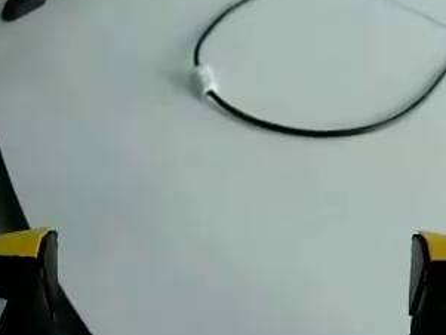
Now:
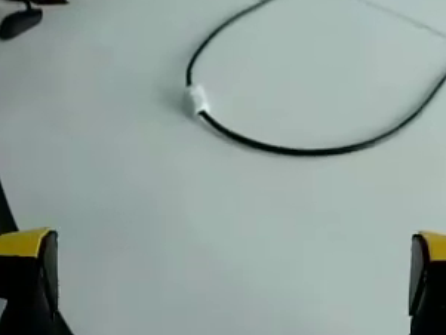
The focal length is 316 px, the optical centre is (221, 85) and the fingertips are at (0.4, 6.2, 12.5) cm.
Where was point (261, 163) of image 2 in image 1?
[268, 145]
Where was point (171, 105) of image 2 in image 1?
[178, 85]
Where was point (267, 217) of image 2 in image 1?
[275, 197]
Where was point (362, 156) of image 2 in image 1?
[367, 141]
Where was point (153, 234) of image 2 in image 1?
[159, 215]
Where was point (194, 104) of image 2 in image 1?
[202, 84]
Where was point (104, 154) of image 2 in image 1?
[109, 134]
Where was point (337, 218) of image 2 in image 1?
[343, 201]
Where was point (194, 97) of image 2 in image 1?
[202, 77]
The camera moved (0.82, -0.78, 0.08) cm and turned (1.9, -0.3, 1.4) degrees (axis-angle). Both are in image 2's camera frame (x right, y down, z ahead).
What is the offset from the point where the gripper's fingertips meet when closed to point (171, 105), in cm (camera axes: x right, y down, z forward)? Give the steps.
Match in image 1: (178, 85)
Lens distortion: small
Corrected for the turn = (178, 85) rotated by (-1.9, 0.3, -1.4) degrees = (180, 97)
Parallax in x = 180 - 171 = 9 px, too small to triangulate
Depth by eye ~ 32.3 cm
Right of the camera = (x - centre x) * depth / focal length = (171 - 221) * 32.3 / 316 = -5.1 cm
Down from the camera = (y - centre y) * depth / focal length = (105 - 85) * 32.3 / 316 = 2.0 cm
Offset = (right, down, depth) - fingertips = (-5.1, 2.0, 32.3) - (0.4, 6.2, 12.5) = (-5.5, -4.2, 19.8) cm
Would the fingertips close on that exact spot? no
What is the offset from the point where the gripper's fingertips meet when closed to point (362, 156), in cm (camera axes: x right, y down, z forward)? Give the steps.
Match in image 1: (367, 141)
Lens distortion: too large to triangulate
Depth by eye ~ 25.4 cm
Right of the camera ~ 12.4 cm
Down from the camera ~ 6.3 cm
Offset = (right, down, depth) - fingertips = (12.4, 6.3, 25.4) - (0.4, 6.2, 12.5) = (12.0, 0.1, 12.9) cm
Would the fingertips close on that exact spot? no
